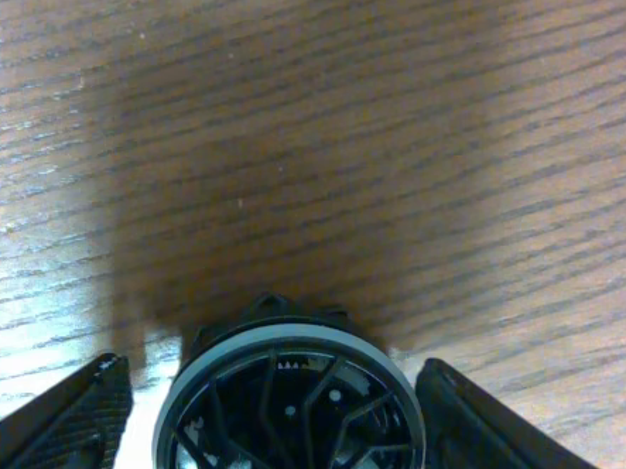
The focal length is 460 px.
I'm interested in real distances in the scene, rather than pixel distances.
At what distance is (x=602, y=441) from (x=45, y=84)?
0.510 feet

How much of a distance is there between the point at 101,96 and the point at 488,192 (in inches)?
3.35

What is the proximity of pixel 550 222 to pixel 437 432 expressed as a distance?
54mm

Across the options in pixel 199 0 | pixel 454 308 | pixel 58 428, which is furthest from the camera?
pixel 454 308

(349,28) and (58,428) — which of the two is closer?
(58,428)

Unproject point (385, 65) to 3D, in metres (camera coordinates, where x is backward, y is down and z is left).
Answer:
(-0.096, -0.035, -0.015)

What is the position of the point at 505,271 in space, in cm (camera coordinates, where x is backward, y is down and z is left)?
(-10.9, 0.8, -4.4)

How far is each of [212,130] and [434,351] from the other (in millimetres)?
72

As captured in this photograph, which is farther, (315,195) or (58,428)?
(315,195)

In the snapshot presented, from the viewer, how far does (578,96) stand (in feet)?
0.337

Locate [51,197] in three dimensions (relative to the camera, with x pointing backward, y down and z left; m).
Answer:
(-0.092, -0.008, 0.055)

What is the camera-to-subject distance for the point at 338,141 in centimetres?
9.8

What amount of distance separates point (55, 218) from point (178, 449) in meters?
0.054

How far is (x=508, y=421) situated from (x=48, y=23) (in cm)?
10.7

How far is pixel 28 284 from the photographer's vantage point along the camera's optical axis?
95mm

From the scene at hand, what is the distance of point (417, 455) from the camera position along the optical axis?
0.293ft

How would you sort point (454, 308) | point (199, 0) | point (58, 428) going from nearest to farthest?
point (58, 428), point (199, 0), point (454, 308)

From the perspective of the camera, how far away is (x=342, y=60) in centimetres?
9.4

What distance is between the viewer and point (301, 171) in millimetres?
98

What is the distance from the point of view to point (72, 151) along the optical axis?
0.091 m

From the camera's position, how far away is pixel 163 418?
0.274 ft

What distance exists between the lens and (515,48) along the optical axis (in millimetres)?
99
